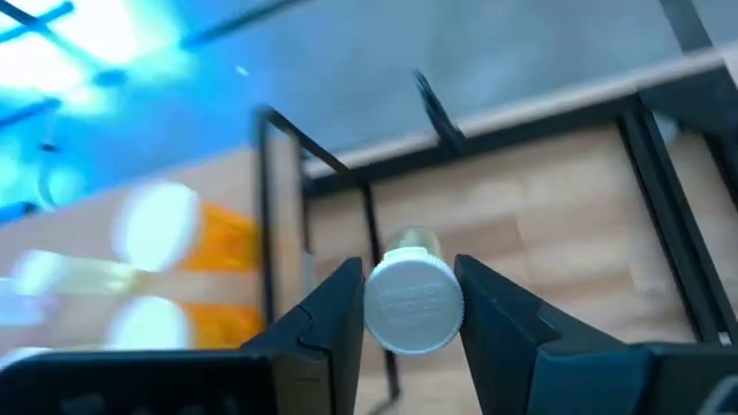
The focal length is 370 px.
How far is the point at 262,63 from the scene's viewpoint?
1554 millimetres

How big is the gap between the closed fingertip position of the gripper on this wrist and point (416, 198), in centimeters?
27.0

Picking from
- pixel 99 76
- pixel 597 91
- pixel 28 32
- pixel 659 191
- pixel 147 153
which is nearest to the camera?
pixel 659 191

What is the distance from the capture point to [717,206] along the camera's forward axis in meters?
0.28

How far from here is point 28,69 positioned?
2.09m

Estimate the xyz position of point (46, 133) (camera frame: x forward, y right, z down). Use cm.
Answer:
(191.4, -170.7, -39.0)

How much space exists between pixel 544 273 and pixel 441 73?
107.9 centimetres

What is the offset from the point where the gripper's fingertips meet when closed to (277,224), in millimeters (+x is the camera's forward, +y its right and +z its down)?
(109, -68, -9)

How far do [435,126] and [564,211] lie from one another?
0.14 metres

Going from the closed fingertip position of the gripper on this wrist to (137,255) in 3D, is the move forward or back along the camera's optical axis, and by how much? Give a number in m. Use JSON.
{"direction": "forward", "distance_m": 0.079}

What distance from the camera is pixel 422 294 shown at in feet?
0.31

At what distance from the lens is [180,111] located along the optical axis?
1646 mm

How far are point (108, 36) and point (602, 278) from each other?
2.47 meters

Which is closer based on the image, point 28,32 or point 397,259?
point 397,259

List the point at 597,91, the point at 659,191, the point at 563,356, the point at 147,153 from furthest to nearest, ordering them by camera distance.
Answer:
1. the point at 147,153
2. the point at 597,91
3. the point at 659,191
4. the point at 563,356

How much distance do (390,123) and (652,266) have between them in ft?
3.49

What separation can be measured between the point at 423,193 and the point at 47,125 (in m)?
2.38

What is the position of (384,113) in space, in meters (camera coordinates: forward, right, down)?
(1.303, 0.028, -0.331)

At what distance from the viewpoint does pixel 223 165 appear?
0.878 feet

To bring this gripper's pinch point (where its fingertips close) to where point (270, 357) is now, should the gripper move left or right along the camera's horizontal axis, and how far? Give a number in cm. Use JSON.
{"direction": "left", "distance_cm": 2.1}

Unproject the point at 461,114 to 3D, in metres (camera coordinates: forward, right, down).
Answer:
(1.202, 0.274, -0.302)

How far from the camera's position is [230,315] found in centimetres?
19.7

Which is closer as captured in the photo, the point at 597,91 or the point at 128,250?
the point at 128,250

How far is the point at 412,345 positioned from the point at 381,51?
4.652 feet

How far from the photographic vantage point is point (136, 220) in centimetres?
19.5

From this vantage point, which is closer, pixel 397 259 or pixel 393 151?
pixel 397 259

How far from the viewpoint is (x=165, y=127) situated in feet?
5.41
